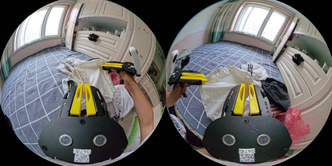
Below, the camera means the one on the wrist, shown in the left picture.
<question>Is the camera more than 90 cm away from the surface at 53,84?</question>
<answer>No</answer>
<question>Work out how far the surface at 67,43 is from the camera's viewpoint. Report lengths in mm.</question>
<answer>967 mm</answer>
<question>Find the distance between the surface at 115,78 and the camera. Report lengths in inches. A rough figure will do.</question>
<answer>17 in</answer>
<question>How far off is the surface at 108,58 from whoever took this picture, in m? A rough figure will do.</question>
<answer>0.60 m</answer>
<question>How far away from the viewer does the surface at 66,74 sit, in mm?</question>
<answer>483 mm</answer>
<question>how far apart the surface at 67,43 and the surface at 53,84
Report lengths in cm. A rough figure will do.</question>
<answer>120 cm</answer>
